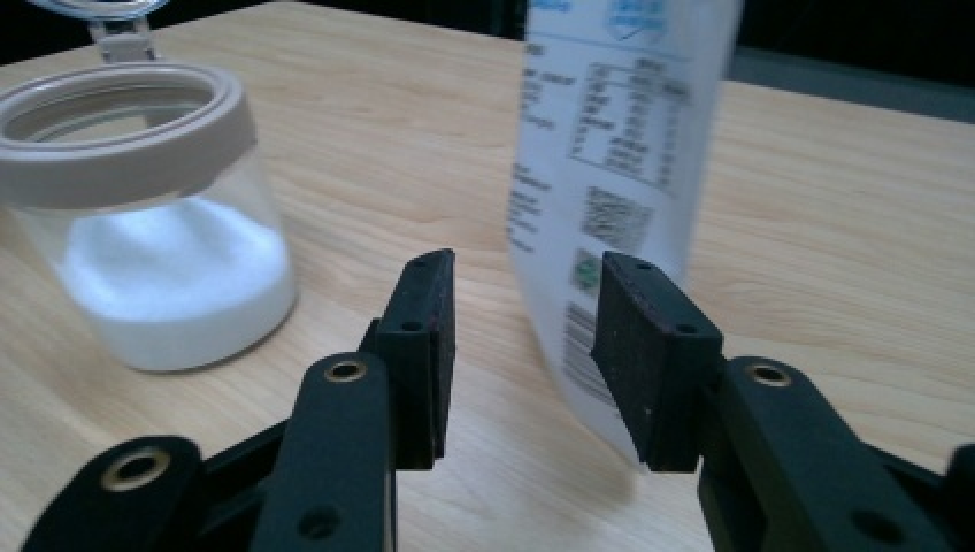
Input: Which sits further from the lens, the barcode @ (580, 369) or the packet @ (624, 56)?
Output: The barcode lies farther out.
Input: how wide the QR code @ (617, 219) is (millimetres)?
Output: About 13 mm.
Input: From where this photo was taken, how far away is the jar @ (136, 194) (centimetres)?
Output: Roughly 14.4 cm.
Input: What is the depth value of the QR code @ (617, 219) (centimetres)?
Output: 14.2 cm.
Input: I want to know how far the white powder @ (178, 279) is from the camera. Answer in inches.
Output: That's 6.6 in.
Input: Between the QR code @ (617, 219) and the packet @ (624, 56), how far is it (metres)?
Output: Roughly 0.043 m in a straight line.
